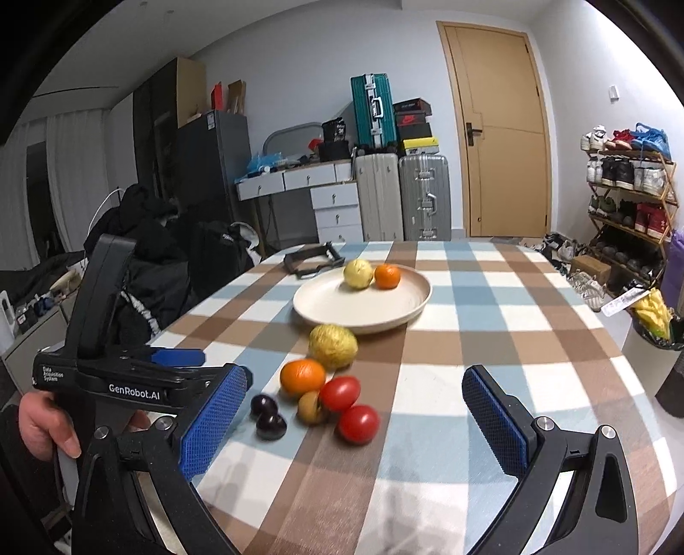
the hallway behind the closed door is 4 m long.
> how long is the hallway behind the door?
4 m
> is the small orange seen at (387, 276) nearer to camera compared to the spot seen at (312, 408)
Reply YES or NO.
NO
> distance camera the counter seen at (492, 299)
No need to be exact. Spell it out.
thirty-seven centimetres
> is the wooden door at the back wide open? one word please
no
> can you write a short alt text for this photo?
a hand-held gripper reaches over a checked table with fruit and a pale plate on it.
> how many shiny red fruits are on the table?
two red ones
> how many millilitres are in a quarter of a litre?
a quarter of a litre is 250 millilitres.
